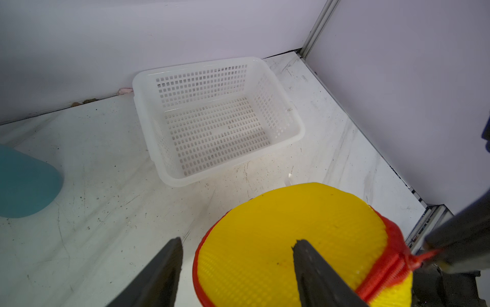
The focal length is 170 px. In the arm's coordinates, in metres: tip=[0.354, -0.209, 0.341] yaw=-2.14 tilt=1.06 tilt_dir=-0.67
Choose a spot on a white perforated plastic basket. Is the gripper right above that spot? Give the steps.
White perforated plastic basket: at (218, 114)
Going straight down, the gripper lands at: (228, 257)
Gap right in the image ~ -0.017 m
Gap up in the image ~ 0.356 m
Image right, in the arm's axes = (cos(yaw), sin(yaw)) = (cos(-2.14), sin(-2.14)) = (-0.539, -0.842)
Image up, in the arm's axes = (-sin(yaw), cos(yaw)) = (0.842, -0.539)
Move = gap right * image right + gap up * image up = -0.017 * (-0.539, -0.842) + 0.356 * (0.842, -0.539) = (0.309, -0.178) m
Goal = tip + move = (0.354, -0.209) + (0.309, -0.178) = (0.663, -0.387) m
Distance to move = sqrt(0.309**2 + (-0.178)**2) = 0.357 m
Lined up (within 0.02 m)? 0.357 >= 0.02, so no
